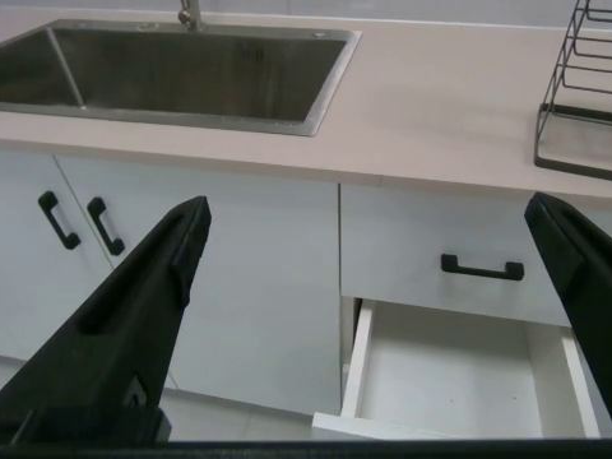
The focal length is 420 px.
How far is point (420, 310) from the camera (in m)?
0.818
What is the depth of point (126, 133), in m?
0.533
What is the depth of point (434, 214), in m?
0.502
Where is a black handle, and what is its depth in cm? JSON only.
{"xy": [514, 268], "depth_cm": 52.7}
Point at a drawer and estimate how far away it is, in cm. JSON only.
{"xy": [460, 375], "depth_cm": 72.8}
